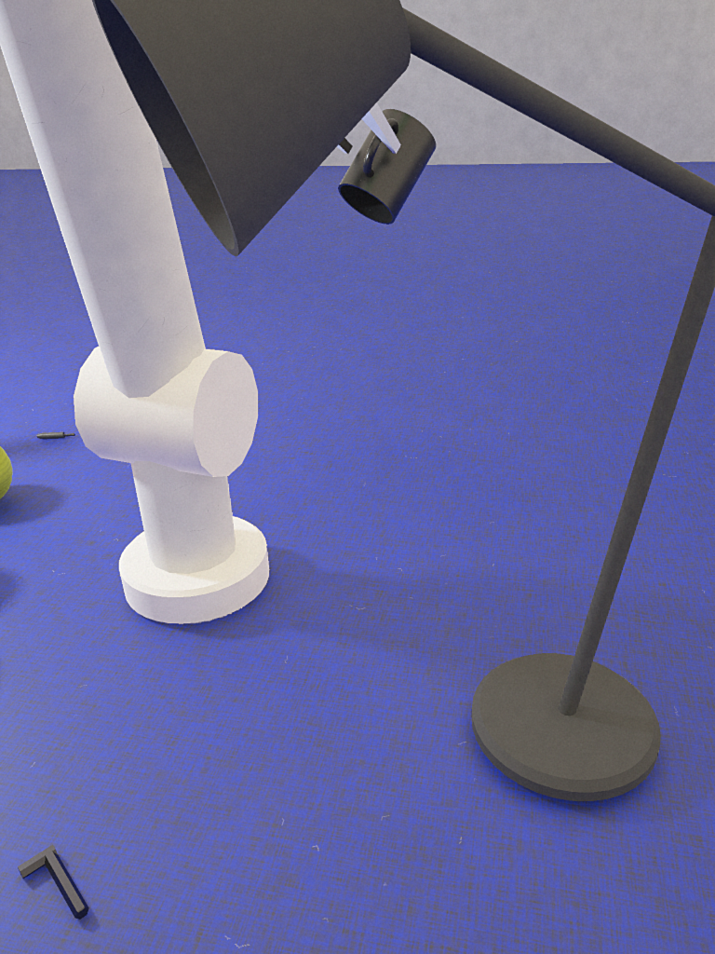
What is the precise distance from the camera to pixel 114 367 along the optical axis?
21.50 inches

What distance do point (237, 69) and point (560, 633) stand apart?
0.490 m

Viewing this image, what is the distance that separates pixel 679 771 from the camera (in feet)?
1.581

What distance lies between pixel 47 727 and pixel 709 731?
459 millimetres

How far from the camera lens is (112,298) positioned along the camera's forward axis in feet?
1.663

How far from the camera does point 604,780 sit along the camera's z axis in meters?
0.458

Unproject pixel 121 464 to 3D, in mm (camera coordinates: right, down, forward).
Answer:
(-280, -15, 894)

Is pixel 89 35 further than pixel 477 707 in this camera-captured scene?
No

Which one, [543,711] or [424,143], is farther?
[424,143]

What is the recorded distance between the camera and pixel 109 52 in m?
0.432

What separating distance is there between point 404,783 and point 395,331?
0.947 m

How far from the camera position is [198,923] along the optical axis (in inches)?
15.98

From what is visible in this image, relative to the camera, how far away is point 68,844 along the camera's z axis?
0.451 metres

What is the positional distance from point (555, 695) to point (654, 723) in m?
0.064

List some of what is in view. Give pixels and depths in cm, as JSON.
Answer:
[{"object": "mug", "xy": [387, 169], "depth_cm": 90.2}]

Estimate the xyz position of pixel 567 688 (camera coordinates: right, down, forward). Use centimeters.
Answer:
(13.9, 14.0, 49.8)

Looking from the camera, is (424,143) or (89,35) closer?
(89,35)

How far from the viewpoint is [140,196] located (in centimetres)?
47.7
